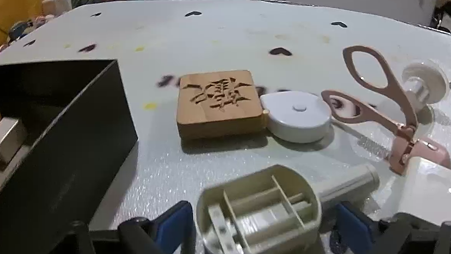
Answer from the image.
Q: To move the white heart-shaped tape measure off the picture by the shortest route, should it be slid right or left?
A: right
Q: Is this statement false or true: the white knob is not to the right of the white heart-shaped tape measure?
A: false
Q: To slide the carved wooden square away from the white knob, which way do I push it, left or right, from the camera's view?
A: left
